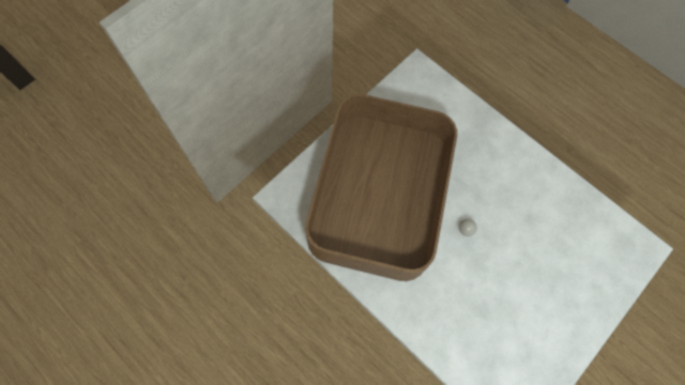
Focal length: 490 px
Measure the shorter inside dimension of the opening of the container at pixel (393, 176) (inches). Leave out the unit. 10.1
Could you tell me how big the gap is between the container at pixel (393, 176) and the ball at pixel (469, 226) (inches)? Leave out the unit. 2.0
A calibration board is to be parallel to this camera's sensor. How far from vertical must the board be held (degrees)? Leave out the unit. 70
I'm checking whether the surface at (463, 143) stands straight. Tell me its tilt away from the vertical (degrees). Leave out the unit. 90
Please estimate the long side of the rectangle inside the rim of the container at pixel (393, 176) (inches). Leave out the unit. 14.1
